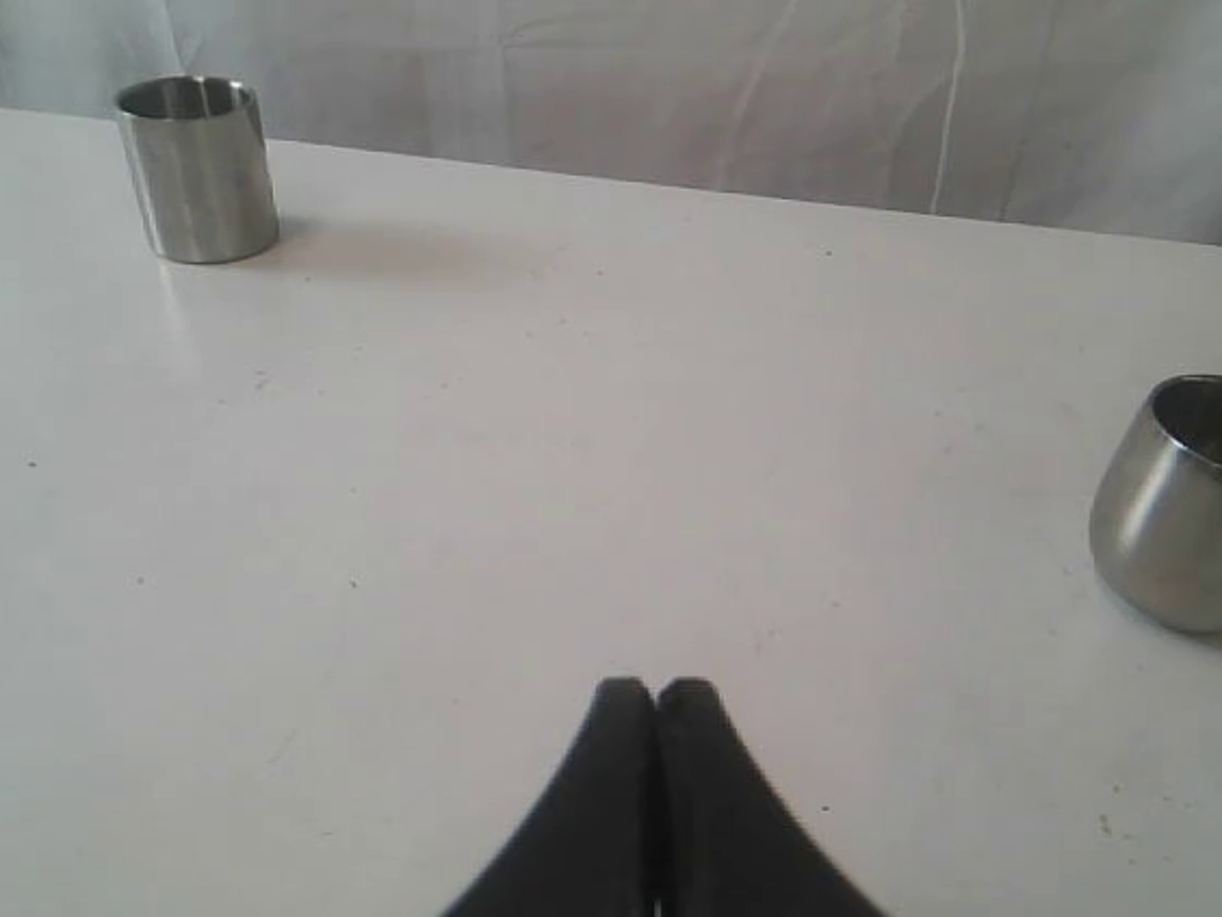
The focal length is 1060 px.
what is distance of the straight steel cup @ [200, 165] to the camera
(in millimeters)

568

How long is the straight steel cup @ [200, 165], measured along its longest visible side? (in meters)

0.110

